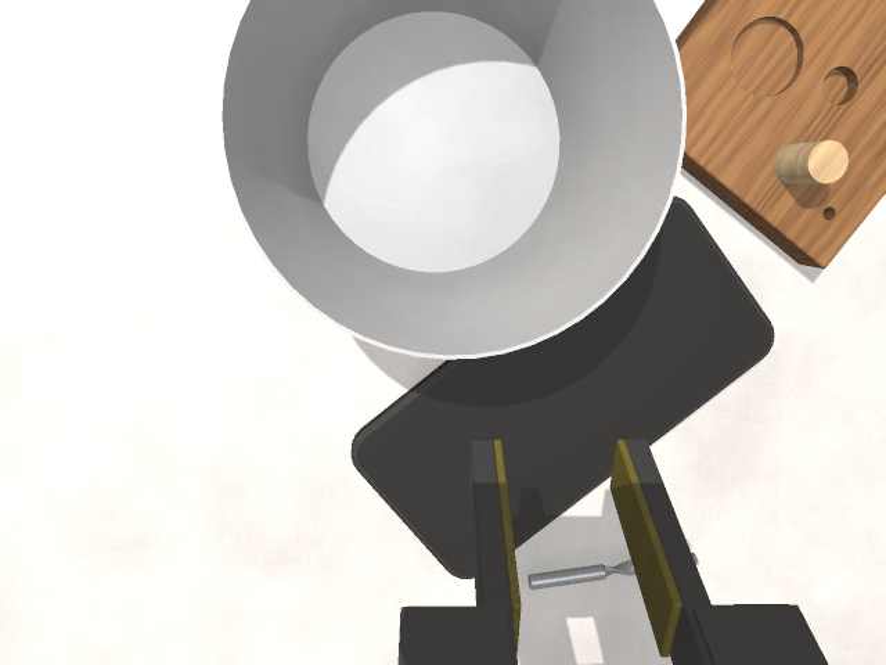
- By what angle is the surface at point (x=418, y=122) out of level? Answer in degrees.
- Approx. 0°
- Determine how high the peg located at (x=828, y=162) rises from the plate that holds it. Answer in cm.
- Approx. 2 cm
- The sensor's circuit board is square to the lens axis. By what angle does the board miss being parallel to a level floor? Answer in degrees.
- Approx. 12°
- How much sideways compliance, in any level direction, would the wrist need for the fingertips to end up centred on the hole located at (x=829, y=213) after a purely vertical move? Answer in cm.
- Approx. 12 cm
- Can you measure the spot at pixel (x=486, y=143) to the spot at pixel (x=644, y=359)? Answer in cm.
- Approx. 9 cm
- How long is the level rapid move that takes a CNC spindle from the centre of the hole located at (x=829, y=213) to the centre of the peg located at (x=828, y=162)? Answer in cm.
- Approx. 2 cm
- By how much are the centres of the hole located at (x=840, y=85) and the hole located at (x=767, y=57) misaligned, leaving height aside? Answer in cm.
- Approx. 3 cm
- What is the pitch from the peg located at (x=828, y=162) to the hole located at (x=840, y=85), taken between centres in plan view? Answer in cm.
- Approx. 3 cm
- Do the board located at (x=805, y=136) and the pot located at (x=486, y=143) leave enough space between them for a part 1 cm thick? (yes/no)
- Yes
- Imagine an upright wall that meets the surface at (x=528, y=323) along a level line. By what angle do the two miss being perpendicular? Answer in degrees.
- Approx. 80°
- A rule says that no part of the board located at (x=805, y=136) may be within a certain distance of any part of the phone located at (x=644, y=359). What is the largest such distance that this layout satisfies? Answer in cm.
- Approx. 1 cm
